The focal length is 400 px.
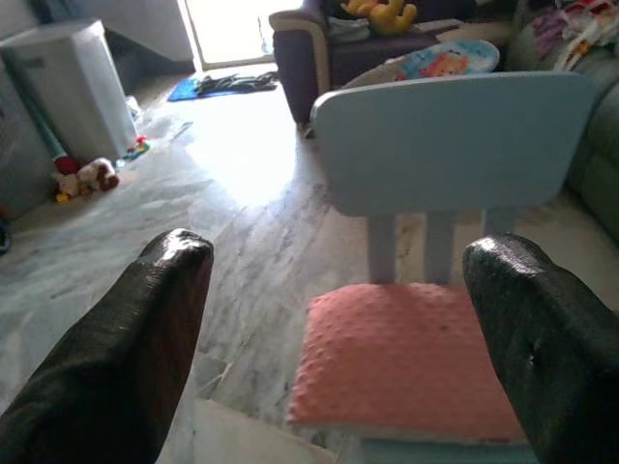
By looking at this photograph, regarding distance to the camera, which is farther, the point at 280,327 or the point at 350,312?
the point at 280,327

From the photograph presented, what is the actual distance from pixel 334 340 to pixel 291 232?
0.777 meters

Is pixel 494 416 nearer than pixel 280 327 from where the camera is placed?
Yes

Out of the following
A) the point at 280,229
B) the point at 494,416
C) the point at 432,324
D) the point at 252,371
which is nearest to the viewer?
the point at 494,416

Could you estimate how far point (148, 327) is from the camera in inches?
2.64

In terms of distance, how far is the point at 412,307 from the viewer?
568mm

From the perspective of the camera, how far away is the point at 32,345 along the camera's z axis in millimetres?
1056

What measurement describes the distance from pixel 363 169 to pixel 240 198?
99.0 centimetres

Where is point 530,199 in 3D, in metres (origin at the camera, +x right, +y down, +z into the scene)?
(0.312, -0.048, 0.566)

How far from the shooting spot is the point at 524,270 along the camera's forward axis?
80mm

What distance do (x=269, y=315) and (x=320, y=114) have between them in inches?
25.89

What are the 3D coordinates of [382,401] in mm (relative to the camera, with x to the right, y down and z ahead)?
(85, 205, 481)

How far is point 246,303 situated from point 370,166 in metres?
0.663

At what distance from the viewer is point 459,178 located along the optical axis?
0.555 m

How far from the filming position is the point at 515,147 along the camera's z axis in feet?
1.743

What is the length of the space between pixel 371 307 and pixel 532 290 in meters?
0.514

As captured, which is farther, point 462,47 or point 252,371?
point 462,47

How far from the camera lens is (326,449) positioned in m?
0.797

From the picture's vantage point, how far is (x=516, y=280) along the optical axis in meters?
0.080

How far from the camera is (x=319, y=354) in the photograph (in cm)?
53.6

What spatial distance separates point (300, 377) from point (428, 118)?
0.382 metres

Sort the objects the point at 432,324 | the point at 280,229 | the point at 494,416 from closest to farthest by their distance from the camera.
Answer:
the point at 494,416, the point at 432,324, the point at 280,229

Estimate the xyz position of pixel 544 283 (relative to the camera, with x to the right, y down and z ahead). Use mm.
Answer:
(43, 10, 74)
